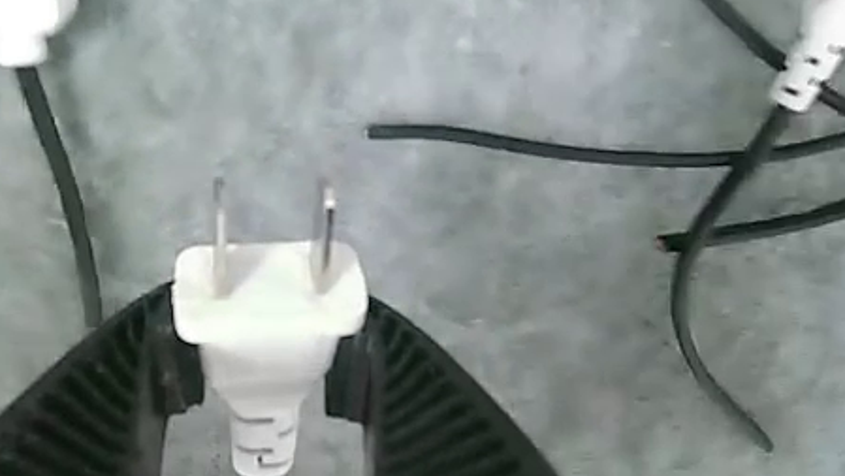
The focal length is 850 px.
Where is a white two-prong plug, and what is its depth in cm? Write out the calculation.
Position in the image: (268, 309)
Endpoints: (175, 276), (331, 354)
Span in the image = √((331 - 175)² + (354 - 276)²) = 174 px
Actual span ≈ 2.5 cm
Distance from the camera = focal length · actual span / span in the image = 850 · 2.5 / 174 = 12.2 cm
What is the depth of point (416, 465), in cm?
9.4
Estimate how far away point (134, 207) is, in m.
0.214
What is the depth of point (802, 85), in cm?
17.8
